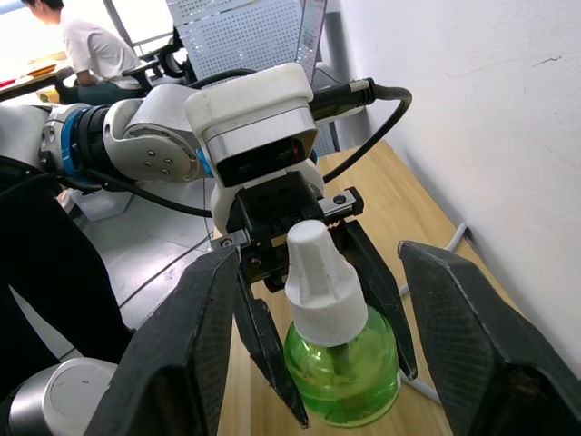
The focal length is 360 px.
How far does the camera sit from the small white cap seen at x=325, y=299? 0.117 meters
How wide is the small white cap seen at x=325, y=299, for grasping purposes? 0.025 meters
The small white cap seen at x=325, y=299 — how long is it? 0.045 meters
